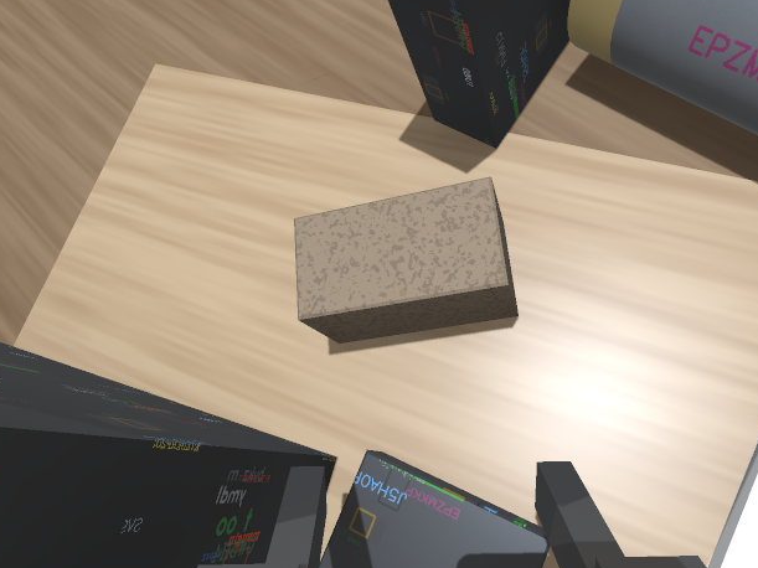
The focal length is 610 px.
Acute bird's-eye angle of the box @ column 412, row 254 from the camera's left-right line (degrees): 5
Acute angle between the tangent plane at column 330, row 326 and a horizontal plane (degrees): 90
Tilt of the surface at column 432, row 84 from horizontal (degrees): 90
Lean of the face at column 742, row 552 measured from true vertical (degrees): 90
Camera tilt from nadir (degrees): 24
